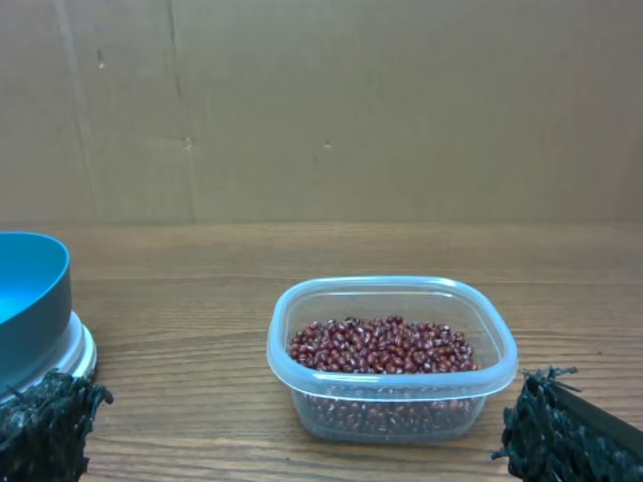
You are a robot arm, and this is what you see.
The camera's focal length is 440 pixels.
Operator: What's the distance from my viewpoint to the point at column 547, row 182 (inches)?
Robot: Somewhere near 24.2 in.
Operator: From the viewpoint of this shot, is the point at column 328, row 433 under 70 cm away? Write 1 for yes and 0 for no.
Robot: 1
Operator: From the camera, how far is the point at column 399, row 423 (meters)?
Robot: Looks like 0.276 m.
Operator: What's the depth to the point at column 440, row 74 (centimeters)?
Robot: That's 55.3 cm.
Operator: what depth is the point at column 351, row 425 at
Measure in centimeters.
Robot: Its depth is about 27.9 cm.
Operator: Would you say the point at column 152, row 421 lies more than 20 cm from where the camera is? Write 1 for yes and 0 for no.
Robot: 1
